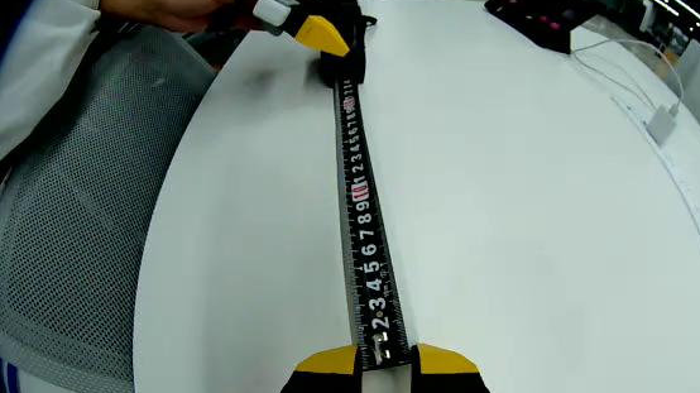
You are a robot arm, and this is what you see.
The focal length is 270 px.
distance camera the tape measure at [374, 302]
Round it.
0.13 m.
